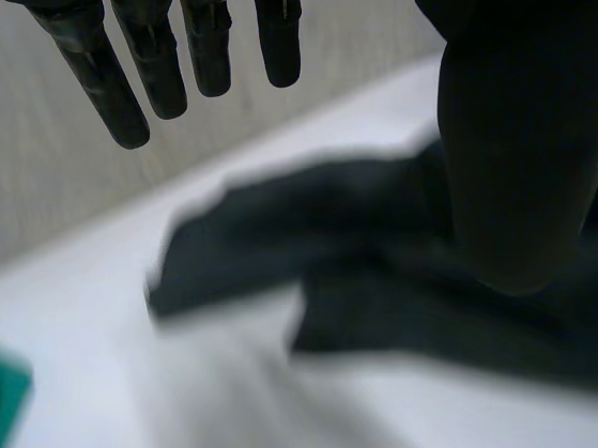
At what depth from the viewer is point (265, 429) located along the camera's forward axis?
0.755 feet

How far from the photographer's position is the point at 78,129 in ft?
1.995

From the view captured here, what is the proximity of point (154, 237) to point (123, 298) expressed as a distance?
0.128 metres

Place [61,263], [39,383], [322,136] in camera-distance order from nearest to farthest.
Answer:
[39,383], [61,263], [322,136]

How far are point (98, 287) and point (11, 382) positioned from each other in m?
0.141

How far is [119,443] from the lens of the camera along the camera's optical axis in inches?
9.40

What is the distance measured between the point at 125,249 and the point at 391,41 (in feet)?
2.321

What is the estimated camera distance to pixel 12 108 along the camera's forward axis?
55.8cm

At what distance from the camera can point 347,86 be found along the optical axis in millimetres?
863

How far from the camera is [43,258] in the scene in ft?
1.961

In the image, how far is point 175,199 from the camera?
0.630 metres

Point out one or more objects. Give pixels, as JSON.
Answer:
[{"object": "dark cloth", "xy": [372, 273]}]

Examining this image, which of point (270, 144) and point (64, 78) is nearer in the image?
point (64, 78)

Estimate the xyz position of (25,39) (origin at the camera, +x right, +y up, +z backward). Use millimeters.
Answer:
(-369, 249, -550)

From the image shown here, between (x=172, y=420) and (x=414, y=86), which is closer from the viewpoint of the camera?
(x=172, y=420)

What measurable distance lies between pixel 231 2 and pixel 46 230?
18.47 inches

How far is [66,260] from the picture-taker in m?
0.549

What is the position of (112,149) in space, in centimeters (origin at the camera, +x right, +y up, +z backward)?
(-28.8, 11.6, -64.0)
